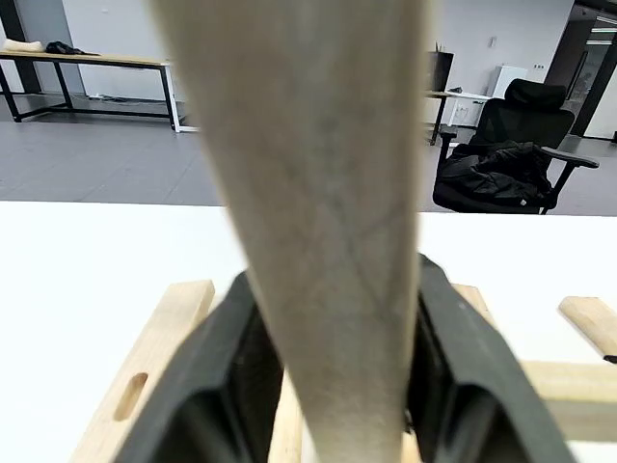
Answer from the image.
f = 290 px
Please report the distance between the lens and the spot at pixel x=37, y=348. roughly 231mm
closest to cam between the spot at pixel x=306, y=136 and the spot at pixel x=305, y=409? the spot at pixel x=306, y=136
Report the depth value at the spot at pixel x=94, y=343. roughly 242mm
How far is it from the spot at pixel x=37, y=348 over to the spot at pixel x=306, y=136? roughly 309mm
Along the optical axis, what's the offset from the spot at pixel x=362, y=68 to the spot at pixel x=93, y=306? roughly 237mm
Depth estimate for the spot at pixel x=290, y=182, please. roughly 44mm
